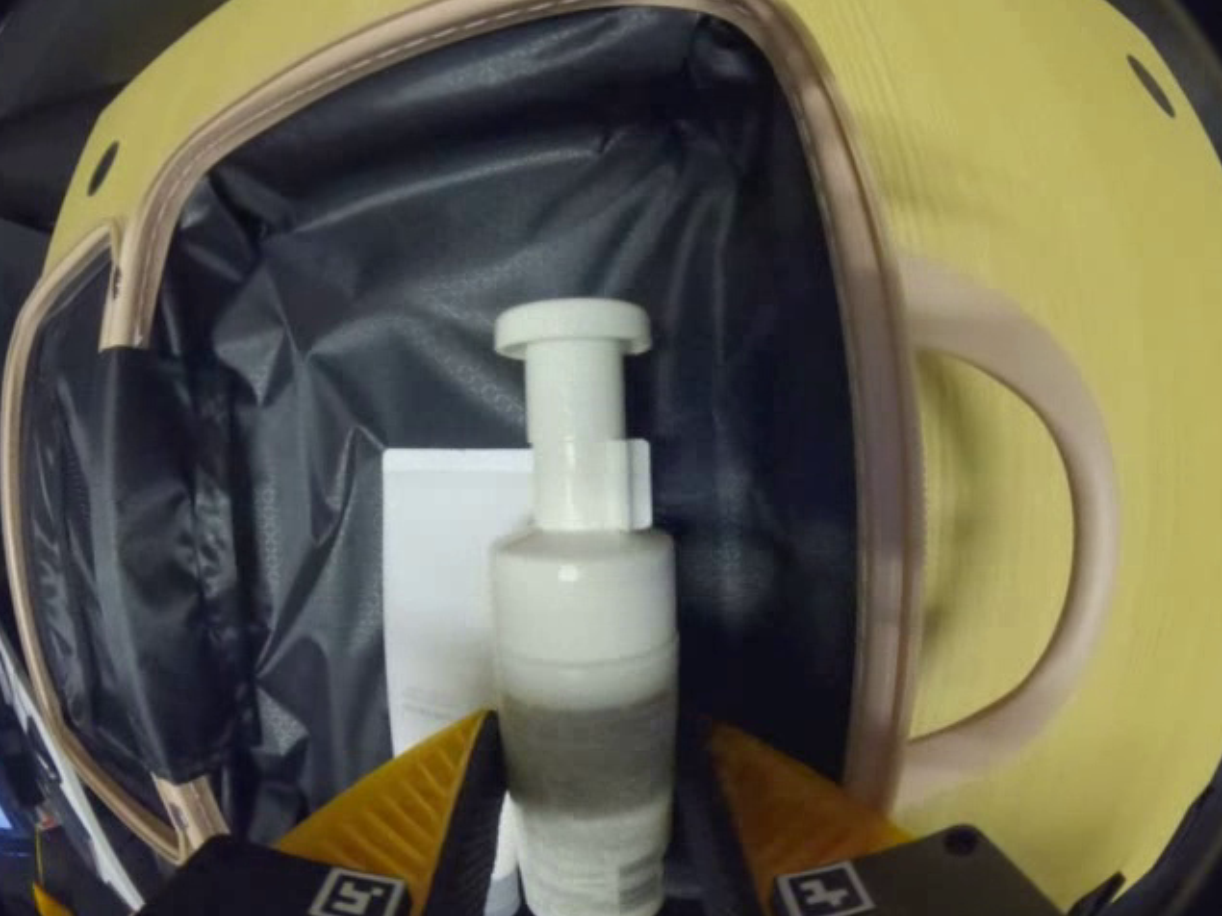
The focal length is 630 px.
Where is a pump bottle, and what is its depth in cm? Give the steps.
Location: (582, 612)
Opposite edges: (492, 619), (677, 617)
Apparent span = √((677 − 492)² + (619 − 617)²) = 185 px
Physical span ≈ 3.4 cm
Distance from the camera = focal length × physical span / apparent span = 630 × 3.4 / 185 = 11.6 cm
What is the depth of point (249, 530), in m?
0.248
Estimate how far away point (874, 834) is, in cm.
8.0
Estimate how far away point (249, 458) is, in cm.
24.5
